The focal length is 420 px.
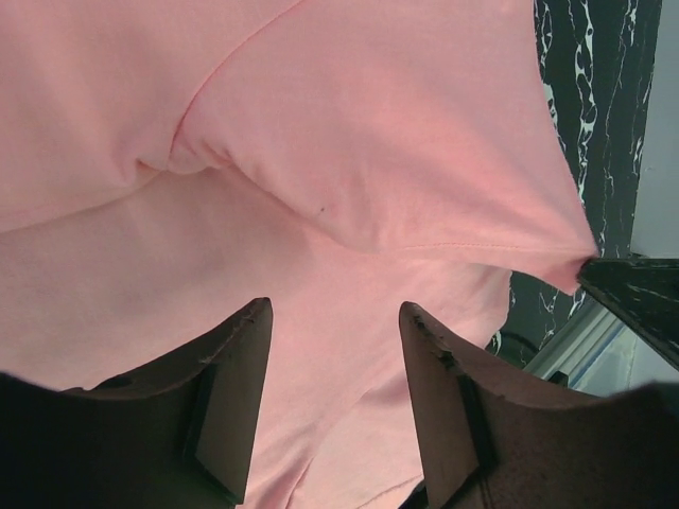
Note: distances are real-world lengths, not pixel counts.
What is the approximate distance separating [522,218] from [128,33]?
0.530 feet

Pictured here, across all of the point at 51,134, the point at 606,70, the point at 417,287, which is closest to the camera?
the point at 51,134

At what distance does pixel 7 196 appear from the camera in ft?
0.384

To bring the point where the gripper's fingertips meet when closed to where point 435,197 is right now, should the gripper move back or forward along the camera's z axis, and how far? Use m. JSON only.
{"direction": "forward", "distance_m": 0.032}

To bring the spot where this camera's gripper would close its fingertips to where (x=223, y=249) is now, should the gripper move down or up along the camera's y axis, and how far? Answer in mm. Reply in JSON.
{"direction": "up", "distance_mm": 23}

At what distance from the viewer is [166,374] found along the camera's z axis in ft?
0.259

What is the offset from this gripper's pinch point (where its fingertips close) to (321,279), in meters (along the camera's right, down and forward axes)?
(-0.007, -0.009, 0.049)

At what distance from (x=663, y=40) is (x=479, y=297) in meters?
0.299

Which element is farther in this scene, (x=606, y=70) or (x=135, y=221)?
(x=606, y=70)

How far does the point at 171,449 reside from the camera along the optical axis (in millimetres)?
63

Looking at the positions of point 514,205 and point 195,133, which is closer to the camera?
point 195,133

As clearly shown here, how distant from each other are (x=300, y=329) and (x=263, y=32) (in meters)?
0.126

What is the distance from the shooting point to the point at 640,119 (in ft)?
1.235

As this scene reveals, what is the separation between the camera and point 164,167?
5.49 inches

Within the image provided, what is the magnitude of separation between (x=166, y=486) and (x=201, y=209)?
105mm

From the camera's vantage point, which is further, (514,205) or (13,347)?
(514,205)

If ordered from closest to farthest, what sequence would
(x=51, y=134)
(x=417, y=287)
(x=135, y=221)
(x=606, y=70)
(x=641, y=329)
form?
(x=51, y=134) < (x=135, y=221) < (x=641, y=329) < (x=417, y=287) < (x=606, y=70)

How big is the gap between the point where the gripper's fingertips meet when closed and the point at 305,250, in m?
0.047

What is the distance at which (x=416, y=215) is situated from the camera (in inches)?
7.08

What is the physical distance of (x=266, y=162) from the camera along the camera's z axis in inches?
5.92

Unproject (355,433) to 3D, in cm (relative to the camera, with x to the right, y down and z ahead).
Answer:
(0.9, 10.4, 24.6)

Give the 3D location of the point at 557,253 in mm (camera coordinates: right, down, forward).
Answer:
(98, -2, 187)

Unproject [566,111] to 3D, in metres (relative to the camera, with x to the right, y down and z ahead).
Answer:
(0.162, -0.106, 0.295)

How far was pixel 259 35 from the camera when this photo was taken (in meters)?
0.141

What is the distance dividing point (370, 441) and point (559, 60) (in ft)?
0.910

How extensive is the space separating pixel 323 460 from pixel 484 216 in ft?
0.527

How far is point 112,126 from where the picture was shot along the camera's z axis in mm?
126
